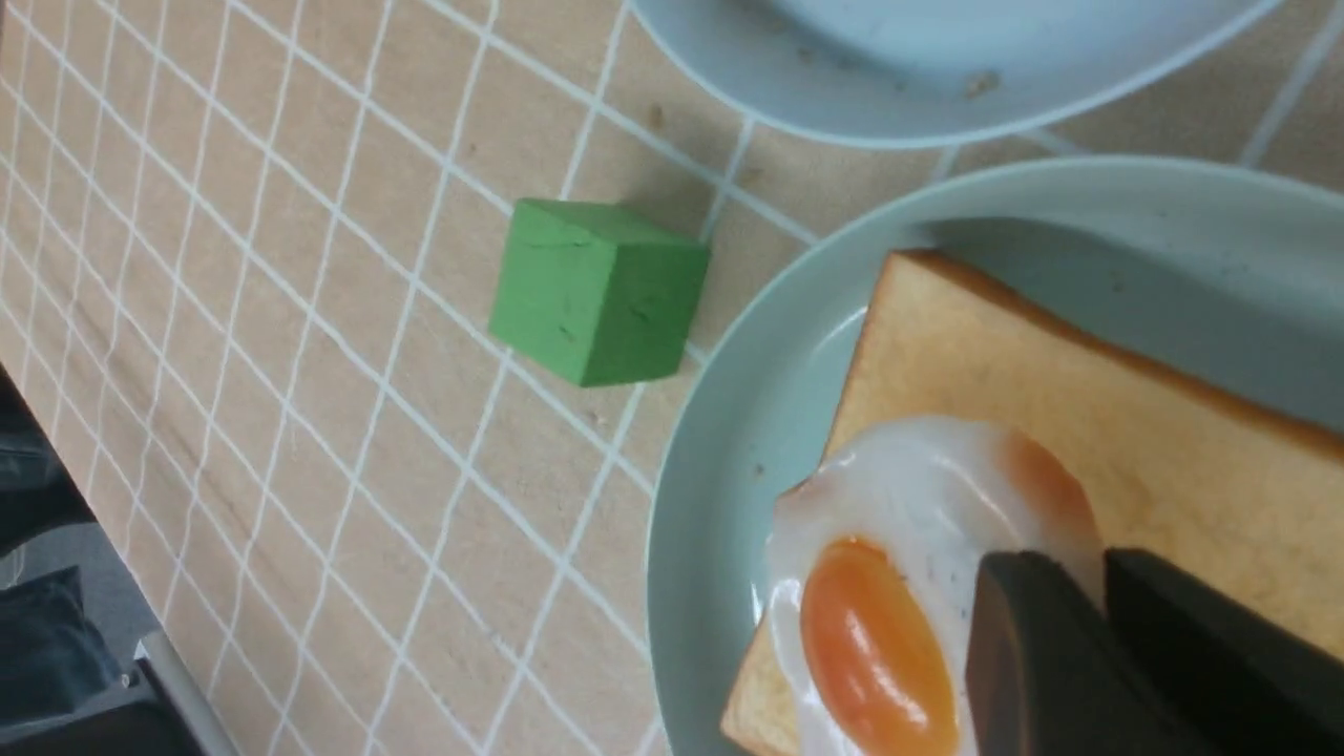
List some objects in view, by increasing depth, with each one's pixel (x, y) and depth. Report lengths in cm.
1. toast slice: [1243, 497]; 14.7 cm
2. fried egg: [874, 559]; 15.0 cm
3. light blue plate: [1231, 278]; 16.1 cm
4. light blue plate: [870, 74]; 19.9 cm
5. green cube: [594, 294]; 21.1 cm

